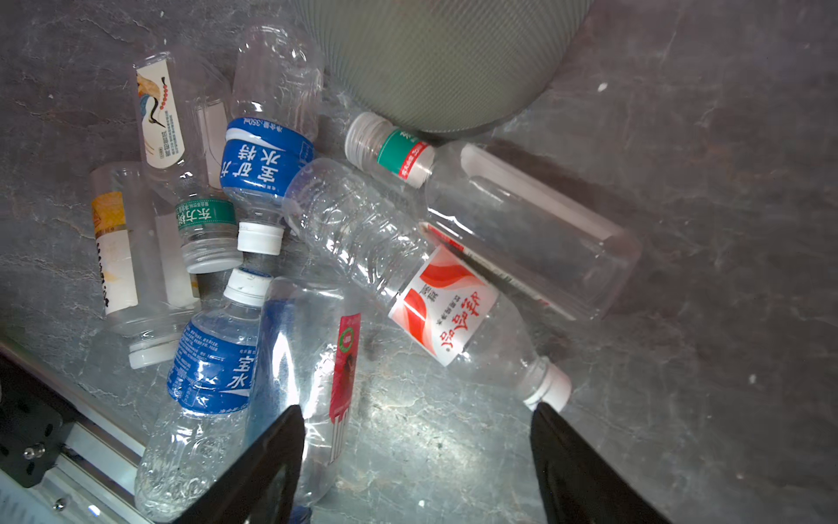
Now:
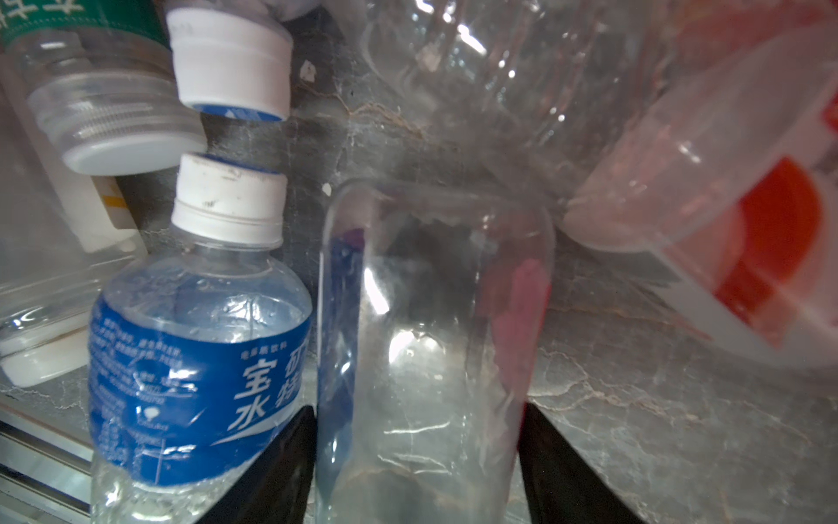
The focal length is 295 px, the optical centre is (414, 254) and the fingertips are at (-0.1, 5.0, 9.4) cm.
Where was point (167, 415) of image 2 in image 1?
[206, 372]
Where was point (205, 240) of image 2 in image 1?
[235, 302]
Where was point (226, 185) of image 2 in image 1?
[247, 281]
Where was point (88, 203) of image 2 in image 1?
[179, 285]
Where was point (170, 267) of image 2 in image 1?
[218, 313]
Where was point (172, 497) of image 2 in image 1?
[196, 417]
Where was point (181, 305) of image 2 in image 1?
[221, 327]
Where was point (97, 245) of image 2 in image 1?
[180, 305]
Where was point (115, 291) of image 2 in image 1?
[196, 320]
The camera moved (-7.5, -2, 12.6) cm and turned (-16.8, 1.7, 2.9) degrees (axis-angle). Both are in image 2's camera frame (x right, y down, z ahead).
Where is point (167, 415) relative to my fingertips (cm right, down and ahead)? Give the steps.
Same point in image 1: (206, 372)
Lens distortion: small
Corrected for the turn = (206, 372) rotated by (16.8, -1.7, -2.9) degrees = (212, 291)
Disparity in y = 291 - 415 = -124 px
Pixels from centre = 291 - 254 = 37 px
Depth = (focal length * move down - pixels from centre * move ahead) / disparity = (295 * (-2) - 37 * 12.6) / (-124) = (-590 - 466.2) / (-124) = -1056.2 / (-124) = 8.5 cm
Right of the camera: about -7.2 cm
Down from the camera: about 4.4 cm
From the fingertips = (right, down, depth) - fingertips = (-7.2, 4.4, 8.5) - (-0.1, 5.0, 9.4) = (-7.1, -0.6, -0.9) cm
If I closed now, would that point be between the fingertips? no
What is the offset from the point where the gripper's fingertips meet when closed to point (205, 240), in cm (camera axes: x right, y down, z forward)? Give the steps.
Same point in image 1: (235, 302)
Lens distortion: small
Corrected for the turn = (235, 302) rotated by (16.8, -1.7, -2.9) degrees = (225, 224)
Disparity in x = 225 - 205 = 20 px
Pixels from centre = 225 - 414 = -189 px
Depth = (focal length * move right - pixels from centre * move ahead) / disparity = (295 * (-7.5) - (-189) * 12.6) / 20 = (-2212.5 - (-2381.4)) / 20 = 168.9 / 20 = 8.4 cm
Right of the camera = (x - centre x) * depth / focal length = (205 - 414) * 8.4 / 295 = -6.0 cm
Down from the camera = (y - centre y) * depth / focal length = (240 - 254) * 8.4 / 295 = -0.4 cm
From the fingertips = (right, down, depth) - fingertips = (-6.0, -0.4, 8.4) - (-0.1, 5.0, 9.4) = (-5.9, -5.4, -1.0) cm
If I closed now, would that point be between the fingertips? no
